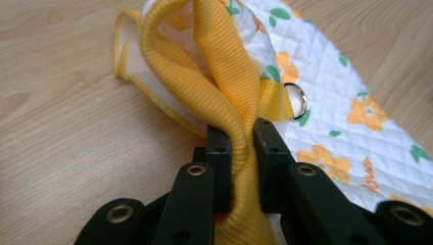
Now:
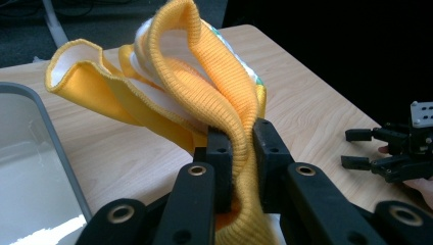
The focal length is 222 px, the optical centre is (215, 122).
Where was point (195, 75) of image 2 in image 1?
moved
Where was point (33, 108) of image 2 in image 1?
out of view
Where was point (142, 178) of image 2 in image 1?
[37, 128]
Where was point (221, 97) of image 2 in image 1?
moved
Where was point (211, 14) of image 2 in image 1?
out of view
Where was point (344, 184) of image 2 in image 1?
out of view
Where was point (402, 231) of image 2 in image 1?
on the gripper
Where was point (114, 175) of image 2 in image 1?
out of view
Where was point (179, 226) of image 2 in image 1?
on the gripper
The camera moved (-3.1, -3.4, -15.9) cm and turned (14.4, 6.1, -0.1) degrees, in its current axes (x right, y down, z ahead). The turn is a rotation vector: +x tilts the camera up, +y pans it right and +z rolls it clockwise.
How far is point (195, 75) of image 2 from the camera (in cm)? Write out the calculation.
Same point in image 1: it moved, so can't triangulate
Estimated depth: about 10.4 cm
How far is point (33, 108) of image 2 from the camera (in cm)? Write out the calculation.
Same point in image 1: out of view, so can't triangulate
Estimated depth: about 22.3 cm
